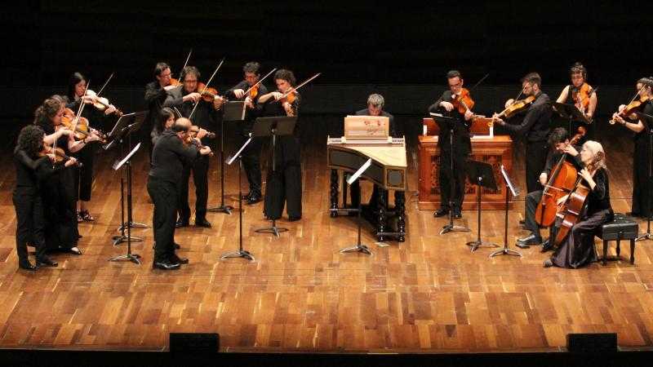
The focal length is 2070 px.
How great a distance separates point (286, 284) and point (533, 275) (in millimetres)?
1897

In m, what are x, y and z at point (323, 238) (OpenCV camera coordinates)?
(-0.02, 0.47, 17.48)

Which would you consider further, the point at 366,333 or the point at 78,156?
the point at 78,156

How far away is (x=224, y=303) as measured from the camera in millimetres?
14813

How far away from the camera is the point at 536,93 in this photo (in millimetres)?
18009

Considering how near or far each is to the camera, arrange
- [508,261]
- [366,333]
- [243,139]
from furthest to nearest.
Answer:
[243,139] > [508,261] > [366,333]

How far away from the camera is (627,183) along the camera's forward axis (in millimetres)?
20398

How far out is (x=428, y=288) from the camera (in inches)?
604

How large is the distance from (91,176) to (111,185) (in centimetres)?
212

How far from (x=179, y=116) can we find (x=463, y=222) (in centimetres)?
271

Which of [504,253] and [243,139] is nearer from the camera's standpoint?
[504,253]

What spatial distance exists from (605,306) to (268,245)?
356 centimetres

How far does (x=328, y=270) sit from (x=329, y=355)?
3.90 meters

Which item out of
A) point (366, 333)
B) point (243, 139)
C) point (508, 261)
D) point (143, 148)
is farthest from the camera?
point (143, 148)

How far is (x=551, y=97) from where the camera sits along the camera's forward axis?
2588cm

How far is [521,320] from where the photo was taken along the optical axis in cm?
1417

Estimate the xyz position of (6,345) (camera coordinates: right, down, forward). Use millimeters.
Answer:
(-2076, 1053, 13431)

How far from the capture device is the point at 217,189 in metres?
20.3

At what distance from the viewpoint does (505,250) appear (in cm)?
1660

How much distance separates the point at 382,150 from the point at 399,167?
857mm

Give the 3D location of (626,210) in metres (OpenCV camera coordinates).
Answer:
(2.71, 0.25, 18.69)

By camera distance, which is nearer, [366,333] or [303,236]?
[366,333]

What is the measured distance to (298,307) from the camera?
1466 cm
